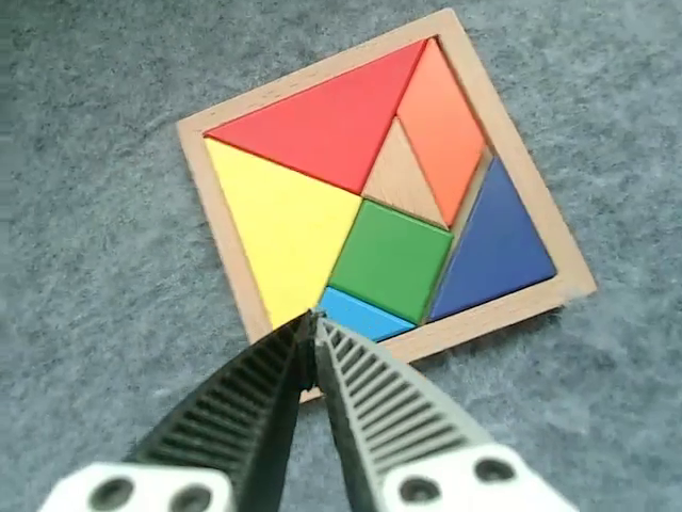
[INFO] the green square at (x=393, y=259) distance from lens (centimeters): 17.2
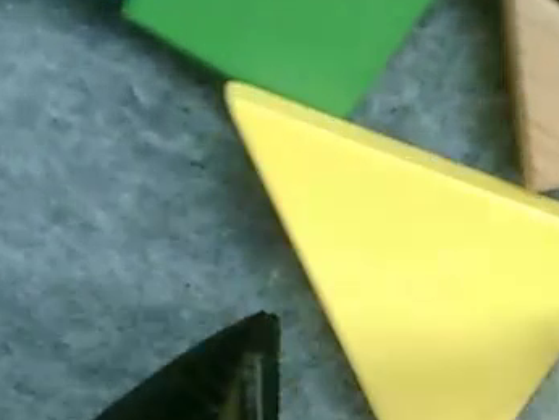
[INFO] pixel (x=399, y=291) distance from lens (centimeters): 10.6
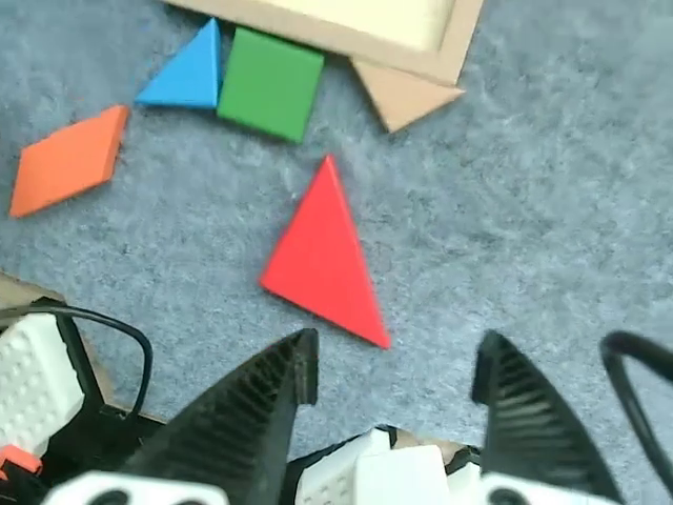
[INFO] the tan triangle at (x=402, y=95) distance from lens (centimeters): 18.7
